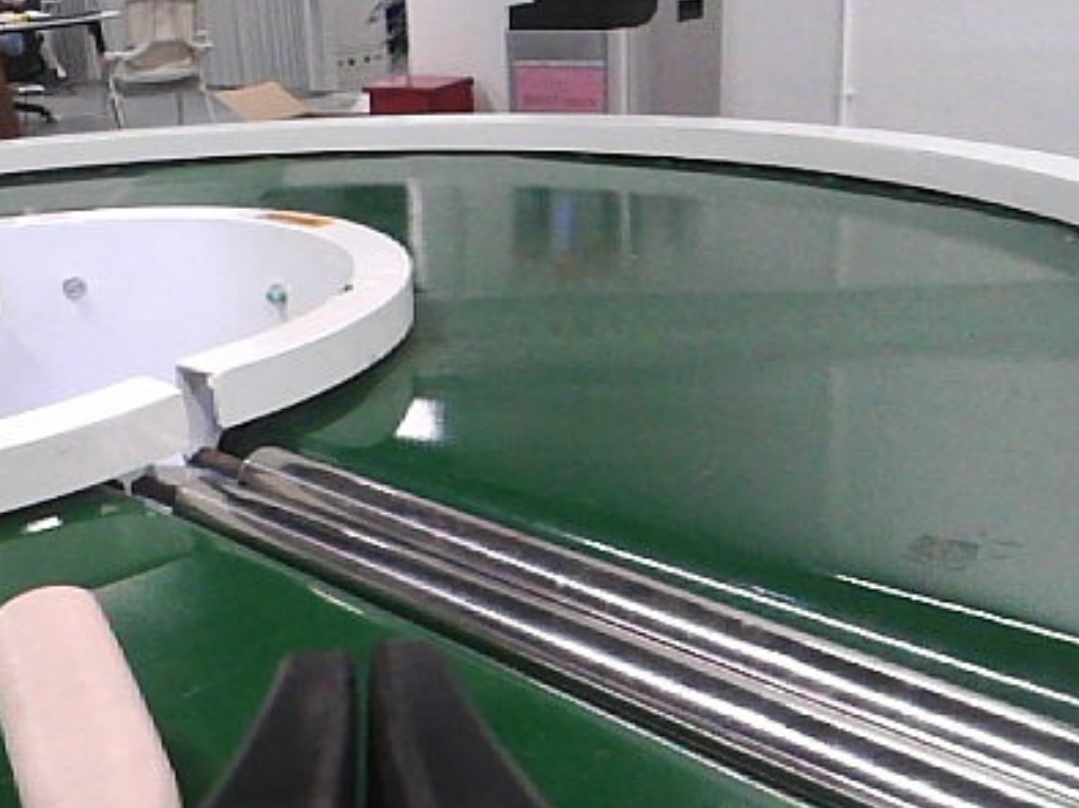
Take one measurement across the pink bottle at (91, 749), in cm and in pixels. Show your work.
Physical size ≈ 3.8 cm
Edge pixels: (13, 781), (153, 725)
Size in the image = √((153 − 13)² + (781 − 725)²) = 151 px
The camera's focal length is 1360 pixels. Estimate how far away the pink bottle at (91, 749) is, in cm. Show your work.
Depth = focal length × physical size / size in the image = 1360 × 3.8 / 151 = 34.2 cm
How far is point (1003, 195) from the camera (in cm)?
108.2
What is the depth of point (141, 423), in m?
0.677
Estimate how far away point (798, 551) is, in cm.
55.5
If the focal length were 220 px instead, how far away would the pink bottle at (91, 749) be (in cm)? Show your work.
Depth = focal length × physical size / size in the image = 220 × 3.8 / 151 = 5.5 cm
